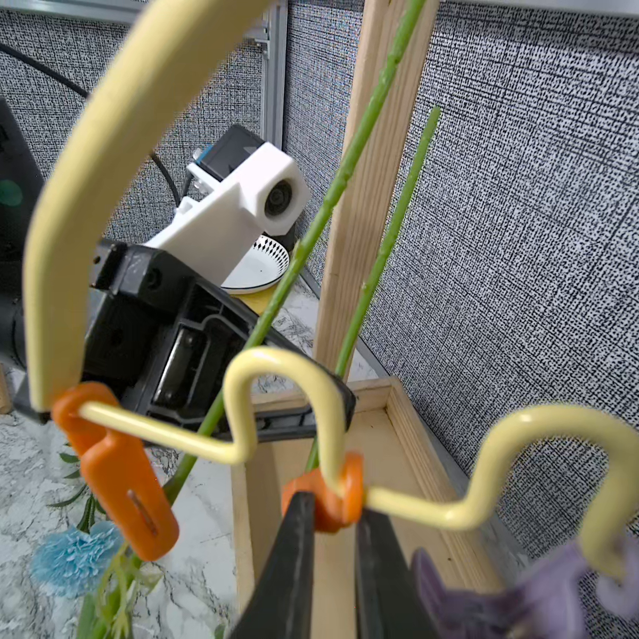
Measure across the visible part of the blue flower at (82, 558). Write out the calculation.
Physical size ≈ 5.6 cm
Edge pixels: (47, 537), (103, 571)
Apparent size = √((103 − 47)² + (571 − 537)²) = 66 px
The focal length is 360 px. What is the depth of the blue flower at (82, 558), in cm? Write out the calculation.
Distance from the camera = focal length × physical size ÷ apparent size = 360 × 5.6 ÷ 66 = 30.5 cm
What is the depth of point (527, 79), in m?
0.34
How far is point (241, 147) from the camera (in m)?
0.17
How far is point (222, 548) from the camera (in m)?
0.37
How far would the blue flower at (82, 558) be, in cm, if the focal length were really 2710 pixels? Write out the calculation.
Distance from the camera = focal length × physical size ÷ apparent size = 2710 × 5.6 ÷ 66 = 229.9 cm
